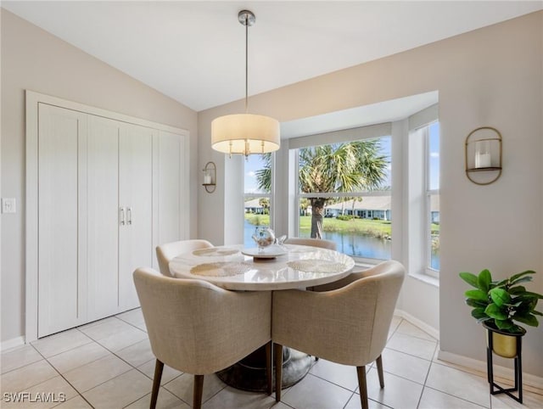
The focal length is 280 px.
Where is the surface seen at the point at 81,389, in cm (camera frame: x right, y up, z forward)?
(-120, -117, 174)

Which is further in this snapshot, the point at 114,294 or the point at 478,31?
the point at 114,294

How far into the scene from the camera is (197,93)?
325cm

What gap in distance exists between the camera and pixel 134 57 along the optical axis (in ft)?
8.71

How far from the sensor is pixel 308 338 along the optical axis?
1.48 metres

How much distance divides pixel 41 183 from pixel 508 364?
12.4 ft

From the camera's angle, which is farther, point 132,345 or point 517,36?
point 132,345

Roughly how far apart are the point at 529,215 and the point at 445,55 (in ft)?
4.09

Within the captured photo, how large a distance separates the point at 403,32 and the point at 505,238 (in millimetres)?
1605

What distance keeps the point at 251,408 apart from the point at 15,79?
3.00 m

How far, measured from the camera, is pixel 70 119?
254cm

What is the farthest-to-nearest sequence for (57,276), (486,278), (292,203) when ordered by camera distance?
1. (292,203)
2. (57,276)
3. (486,278)

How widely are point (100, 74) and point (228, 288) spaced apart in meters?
2.64

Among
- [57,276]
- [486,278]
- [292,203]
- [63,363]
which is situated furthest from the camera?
[292,203]

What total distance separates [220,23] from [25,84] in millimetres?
1698

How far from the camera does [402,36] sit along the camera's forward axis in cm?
205

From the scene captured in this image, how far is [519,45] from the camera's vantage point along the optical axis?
177 cm

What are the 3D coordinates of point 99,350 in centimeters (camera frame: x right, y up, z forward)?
(-138, -117, 221)

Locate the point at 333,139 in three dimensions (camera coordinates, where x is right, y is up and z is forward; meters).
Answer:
(0.74, 0.78, 3.29)

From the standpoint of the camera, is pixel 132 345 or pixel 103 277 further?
pixel 103 277

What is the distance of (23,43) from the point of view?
89.0 inches

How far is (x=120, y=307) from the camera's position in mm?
2938

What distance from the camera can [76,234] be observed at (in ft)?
8.53
